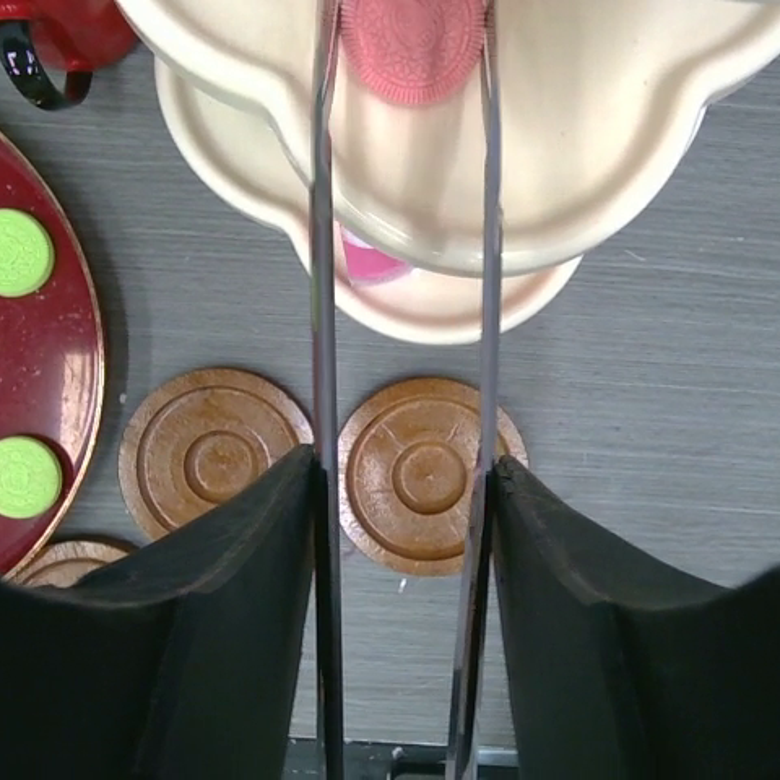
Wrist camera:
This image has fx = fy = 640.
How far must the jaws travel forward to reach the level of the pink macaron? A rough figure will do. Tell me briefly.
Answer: Approximately 128 millimeters.
